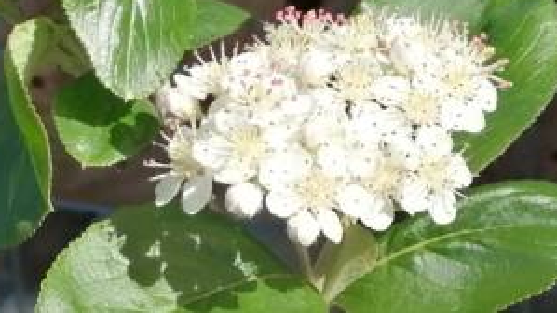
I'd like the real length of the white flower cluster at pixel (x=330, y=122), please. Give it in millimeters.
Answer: 58 millimetres
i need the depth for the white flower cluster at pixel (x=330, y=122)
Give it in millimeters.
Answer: 463 millimetres
